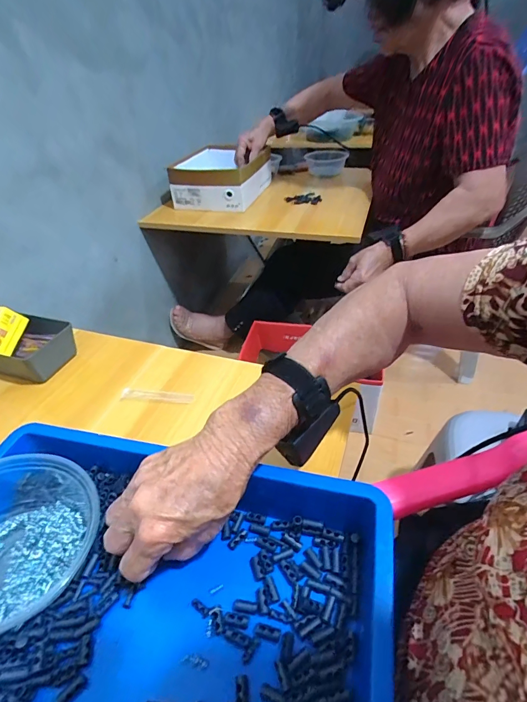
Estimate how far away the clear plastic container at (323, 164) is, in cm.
128.5
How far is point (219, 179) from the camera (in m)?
1.09
